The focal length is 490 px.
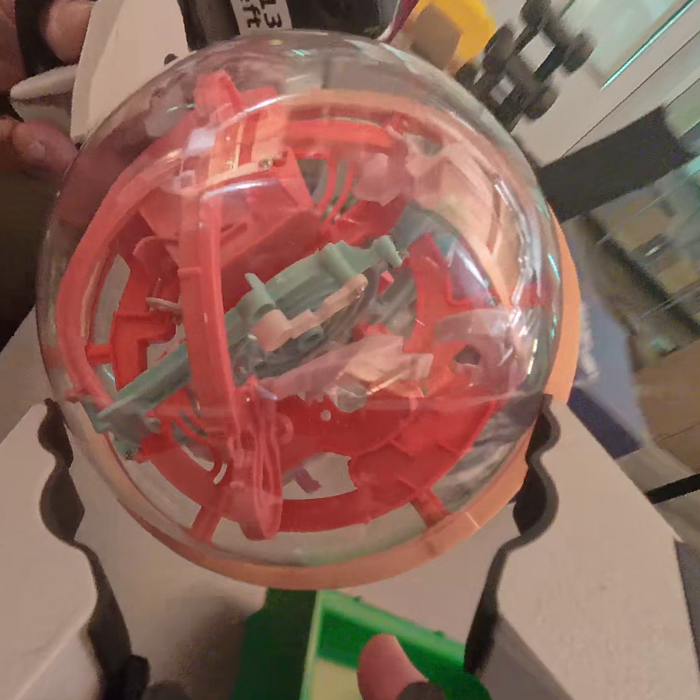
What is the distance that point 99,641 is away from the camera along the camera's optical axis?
5.9 cm

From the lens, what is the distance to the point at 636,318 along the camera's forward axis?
4.264 m

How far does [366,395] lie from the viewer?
0.381 ft

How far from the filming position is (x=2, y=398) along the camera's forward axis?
275 mm

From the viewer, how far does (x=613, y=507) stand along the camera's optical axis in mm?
90

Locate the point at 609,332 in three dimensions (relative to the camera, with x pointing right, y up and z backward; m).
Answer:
(0.256, 0.009, -0.536)

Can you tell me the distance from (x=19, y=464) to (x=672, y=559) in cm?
11.6

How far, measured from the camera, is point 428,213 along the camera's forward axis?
0.126 meters

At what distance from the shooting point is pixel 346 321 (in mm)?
118

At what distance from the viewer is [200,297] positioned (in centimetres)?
10.6

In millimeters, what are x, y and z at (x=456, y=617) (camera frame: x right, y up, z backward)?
(92, -237, -410)

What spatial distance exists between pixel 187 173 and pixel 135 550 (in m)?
0.243

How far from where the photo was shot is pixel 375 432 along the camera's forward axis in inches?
4.68

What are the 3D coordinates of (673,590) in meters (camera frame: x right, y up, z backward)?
(0.048, -0.036, -0.074)
